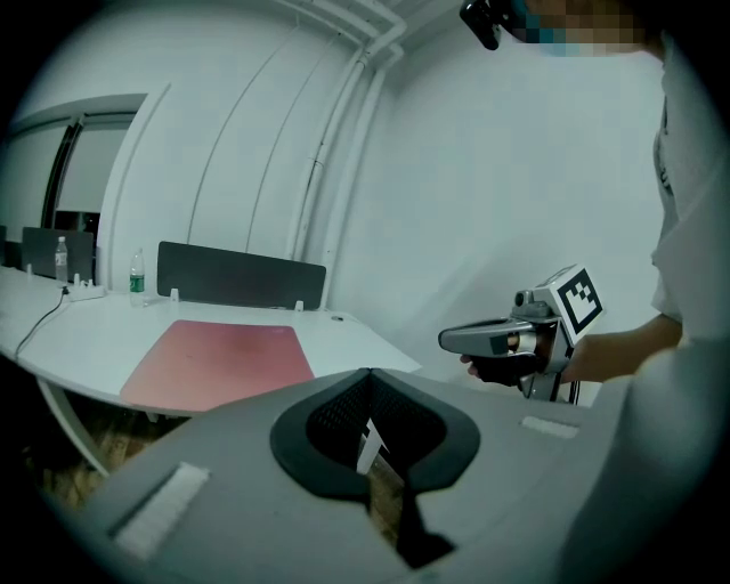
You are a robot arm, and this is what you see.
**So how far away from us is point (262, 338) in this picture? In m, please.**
Depth: 0.515 m.

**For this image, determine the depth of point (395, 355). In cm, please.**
Roughly 61.9 cm.

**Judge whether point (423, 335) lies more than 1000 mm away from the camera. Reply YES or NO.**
NO

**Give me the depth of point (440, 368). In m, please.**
It's roughly 0.609 m from the lens.

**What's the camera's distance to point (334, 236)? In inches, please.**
35.6 in from the camera.

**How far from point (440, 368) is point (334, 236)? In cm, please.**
~81.4 cm

